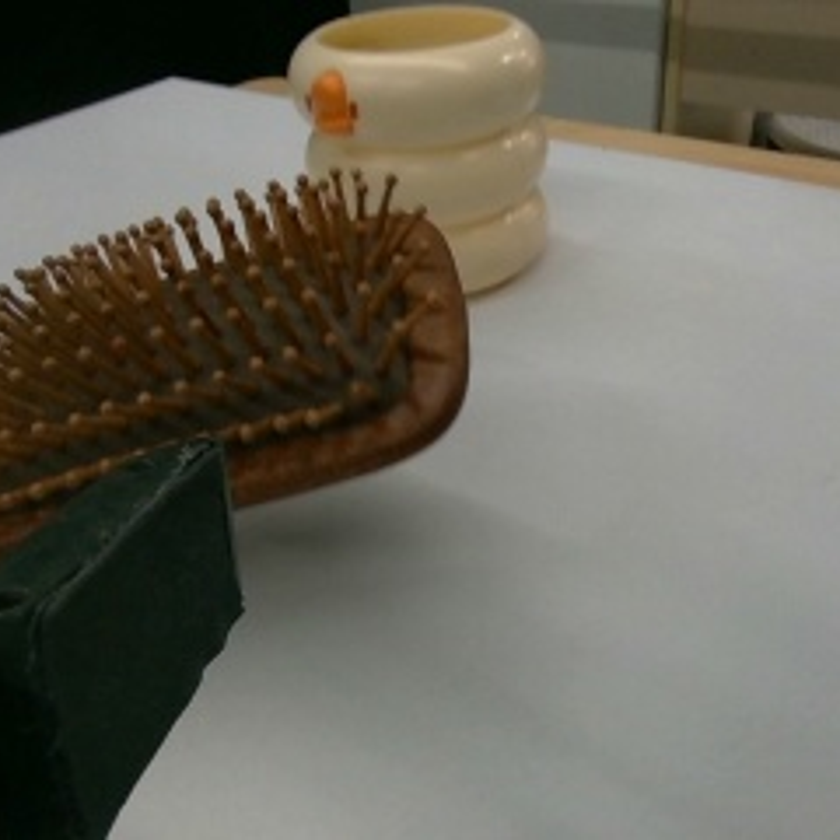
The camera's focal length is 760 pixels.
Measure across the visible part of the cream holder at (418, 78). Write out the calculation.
Physical size ≈ 9.9 cm
Opposite edges: (306, 156), (547, 145)
Size in the image = √((547 - 306)² + (156 - 145)²) = 241 px
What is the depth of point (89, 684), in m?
0.07
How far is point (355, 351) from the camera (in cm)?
16.8
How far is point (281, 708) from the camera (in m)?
0.18
